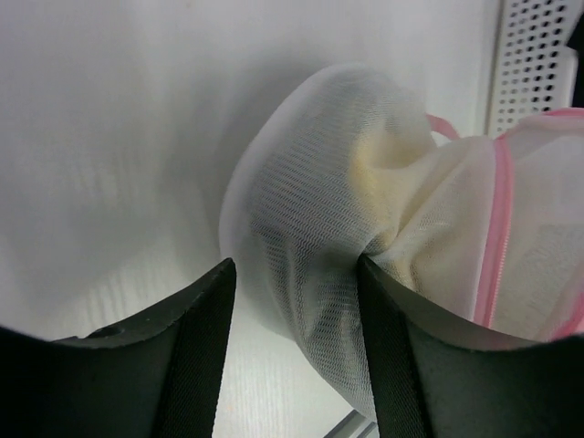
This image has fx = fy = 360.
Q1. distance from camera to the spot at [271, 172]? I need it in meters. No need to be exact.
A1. That's 0.14 meters.

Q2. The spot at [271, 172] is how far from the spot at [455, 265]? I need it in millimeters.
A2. About 81 millimeters apart.

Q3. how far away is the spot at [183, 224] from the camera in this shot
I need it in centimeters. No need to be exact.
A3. About 17 centimeters.

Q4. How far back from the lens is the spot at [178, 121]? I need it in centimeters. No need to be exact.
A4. I'd say 17 centimeters.

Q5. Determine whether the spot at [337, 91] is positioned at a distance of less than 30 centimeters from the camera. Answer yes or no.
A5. Yes.

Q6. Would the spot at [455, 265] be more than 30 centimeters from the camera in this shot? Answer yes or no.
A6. No.

